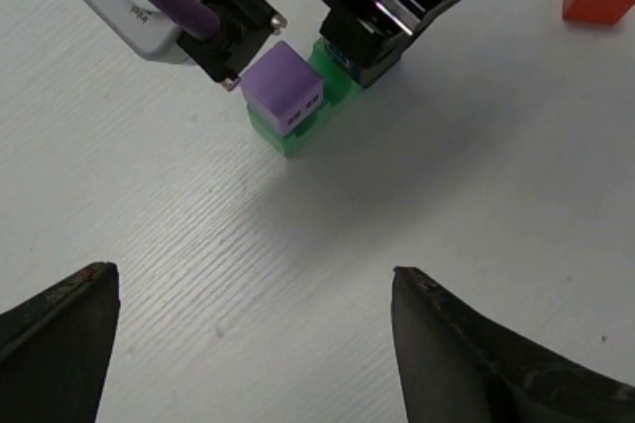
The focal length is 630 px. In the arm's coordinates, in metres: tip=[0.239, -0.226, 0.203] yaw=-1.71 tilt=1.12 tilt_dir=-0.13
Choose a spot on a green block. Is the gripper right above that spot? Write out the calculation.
Green block: at (341, 89)
Where the gripper would land: (278, 324)
Offset right in the picture ≈ 0.035 m
Offset up in the picture ≈ 0.121 m
Picture right, in the arm's axes = (cos(yaw), sin(yaw)) = (cos(-1.71), sin(-1.71)) = (-0.139, -0.990)
Picture up, in the arm's axes = (-sin(yaw), cos(yaw)) = (0.990, -0.139)
Move = offset right × picture right + offset up × picture up = 0.035 × (-0.139, -0.990) + 0.121 × (0.990, -0.139) = (0.115, -0.051) m
Goal = tip + move = (0.239, -0.226) + (0.115, -0.051) = (0.354, -0.277) m
Distance to move = √(0.115² + (-0.051)²) = 0.126 m
Lined up (within 0.02 m)? 0.126 ≥ 0.02, so no
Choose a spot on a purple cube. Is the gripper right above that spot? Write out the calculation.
Purple cube: at (280, 86)
Where the gripper would land: (278, 324)
Offset right in the picture ≈ 0.003 m
Offset up in the picture ≈ 0.107 m
Picture right, in the arm's axes = (cos(yaw), sin(yaw)) = (cos(-1.71), sin(-1.71)) = (-0.139, -0.990)
Picture up, in the arm's axes = (-sin(yaw), cos(yaw)) = (0.990, -0.139)
Move = offset right × picture right + offset up × picture up = 0.003 × (-0.139, -0.990) + 0.107 × (0.990, -0.139) = (0.106, -0.018) m
Goal = tip + move = (0.239, -0.226) + (0.106, -0.018) = (0.345, -0.244) m
Distance to move = √(0.106² + (-0.018)²) = 0.108 m
Lined up (within 0.02 m)? 0.108 ≥ 0.02, so no
